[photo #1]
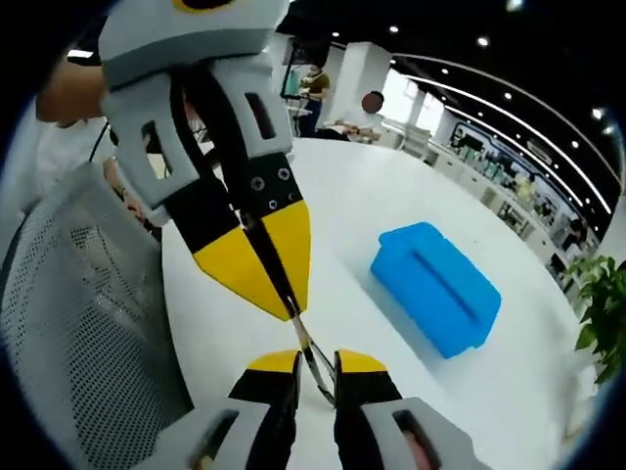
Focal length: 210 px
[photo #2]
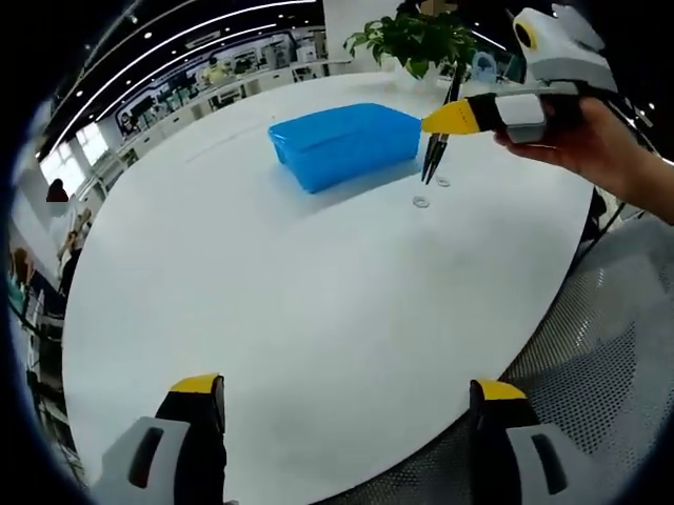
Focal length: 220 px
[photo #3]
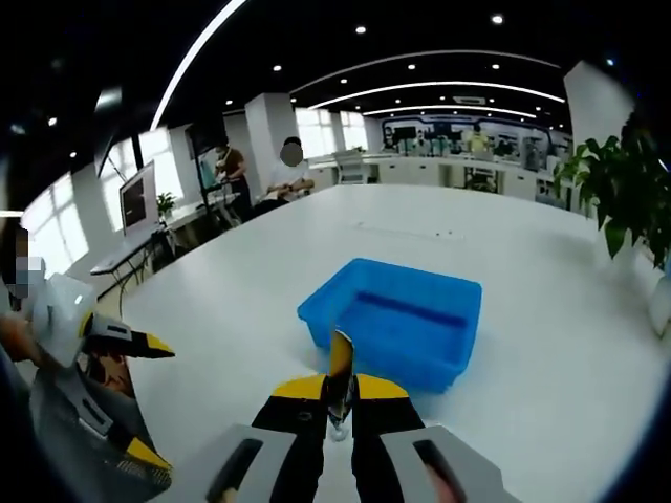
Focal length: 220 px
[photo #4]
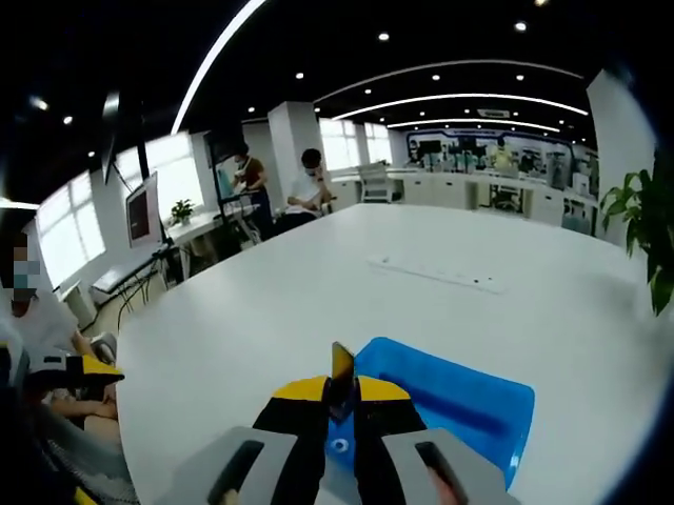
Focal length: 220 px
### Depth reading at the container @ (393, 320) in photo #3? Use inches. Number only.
10.0

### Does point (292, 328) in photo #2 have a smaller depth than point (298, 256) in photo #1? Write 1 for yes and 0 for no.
0

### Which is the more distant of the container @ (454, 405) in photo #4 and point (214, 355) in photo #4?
point (214, 355) in photo #4

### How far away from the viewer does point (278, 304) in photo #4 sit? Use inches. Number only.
15.2

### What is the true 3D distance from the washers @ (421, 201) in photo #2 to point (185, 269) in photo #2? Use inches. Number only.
10.0

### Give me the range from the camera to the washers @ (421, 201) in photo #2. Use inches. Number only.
8.2

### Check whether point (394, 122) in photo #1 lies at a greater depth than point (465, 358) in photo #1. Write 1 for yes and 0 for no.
1

